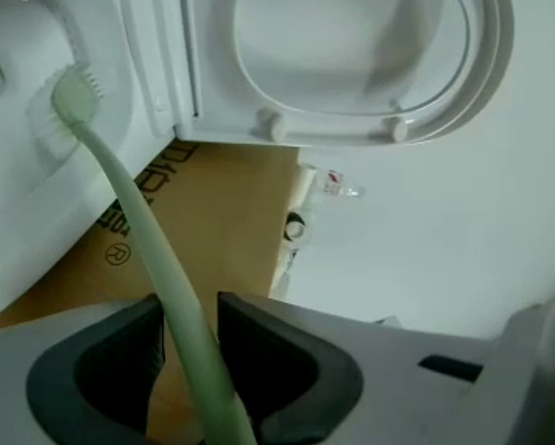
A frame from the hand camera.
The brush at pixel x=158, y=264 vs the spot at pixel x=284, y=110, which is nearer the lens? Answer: brush at pixel x=158, y=264
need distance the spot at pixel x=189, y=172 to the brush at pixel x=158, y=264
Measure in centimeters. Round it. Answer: 31
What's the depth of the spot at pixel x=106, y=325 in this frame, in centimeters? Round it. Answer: 6
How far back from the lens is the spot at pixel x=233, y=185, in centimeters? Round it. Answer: 37
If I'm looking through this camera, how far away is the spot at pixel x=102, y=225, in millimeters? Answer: 272
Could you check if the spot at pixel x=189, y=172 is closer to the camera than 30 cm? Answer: no
